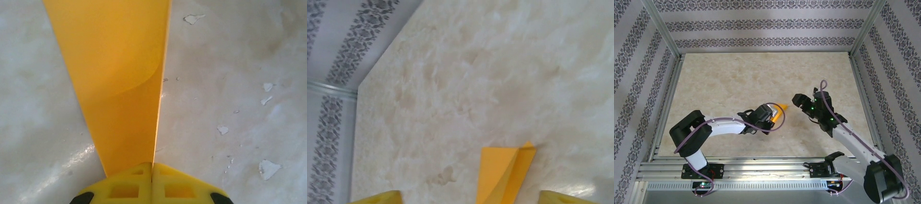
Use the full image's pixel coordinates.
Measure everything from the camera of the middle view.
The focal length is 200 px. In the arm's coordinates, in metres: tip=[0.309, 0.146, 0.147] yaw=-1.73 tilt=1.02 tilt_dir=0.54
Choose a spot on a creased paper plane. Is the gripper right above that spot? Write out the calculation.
Creased paper plane: at (502, 178)
Spot straight below the gripper: (577, 188)
Offset right in the picture ≈ -0.071 m
Offset up in the picture ≈ 0.009 m
Picture right, in the arm's axes = (cos(yaw), sin(yaw)) = (cos(-1.73), sin(-1.73)) = (-0.159, -0.987)
Picture up, in the arm's axes = (-sin(yaw), cos(yaw)) = (0.987, -0.159)
Move = offset right * picture right + offset up * picture up = -0.071 * (-0.159, -0.987) + 0.009 * (0.987, -0.159) = (0.020, 0.069) m
Goal = tip + move = (0.309, 0.146) + (0.020, 0.069) = (0.329, 0.215) m
Distance to move = sqrt(0.020^2 + 0.069^2) = 0.072 m
Lined up (within 0.02 m)? 0.072 >= 0.02, so no
